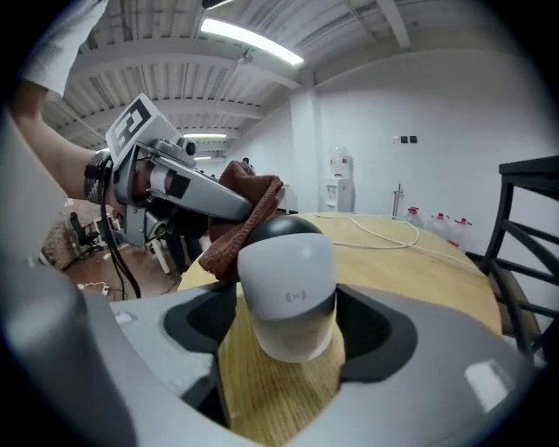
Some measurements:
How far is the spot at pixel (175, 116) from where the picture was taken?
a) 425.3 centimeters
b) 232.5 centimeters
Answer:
b
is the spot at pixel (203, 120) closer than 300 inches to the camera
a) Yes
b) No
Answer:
a
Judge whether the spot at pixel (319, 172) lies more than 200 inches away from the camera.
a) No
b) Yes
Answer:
a
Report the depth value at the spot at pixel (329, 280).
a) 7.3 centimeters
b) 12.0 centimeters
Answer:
a
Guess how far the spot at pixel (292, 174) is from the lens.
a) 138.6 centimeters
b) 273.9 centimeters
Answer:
b
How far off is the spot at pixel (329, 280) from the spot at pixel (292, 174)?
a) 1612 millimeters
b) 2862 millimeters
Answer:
b
